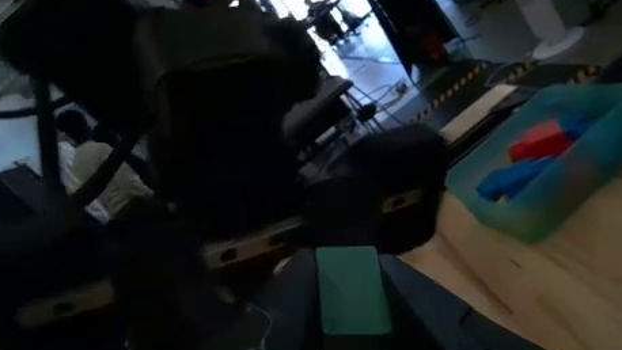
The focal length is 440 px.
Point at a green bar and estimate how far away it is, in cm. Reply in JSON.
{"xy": [348, 296], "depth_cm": 9.1}
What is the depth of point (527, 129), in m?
0.54
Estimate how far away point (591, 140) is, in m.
0.43
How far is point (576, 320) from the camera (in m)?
0.36
